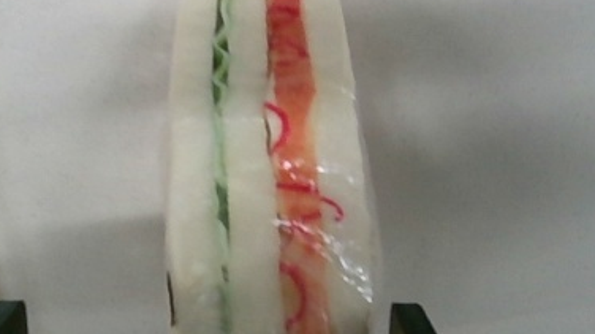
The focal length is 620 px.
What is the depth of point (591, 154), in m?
0.22
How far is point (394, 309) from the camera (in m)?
0.14
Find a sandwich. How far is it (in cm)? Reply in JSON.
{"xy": [263, 233], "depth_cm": 13.5}
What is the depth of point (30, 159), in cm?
21.8
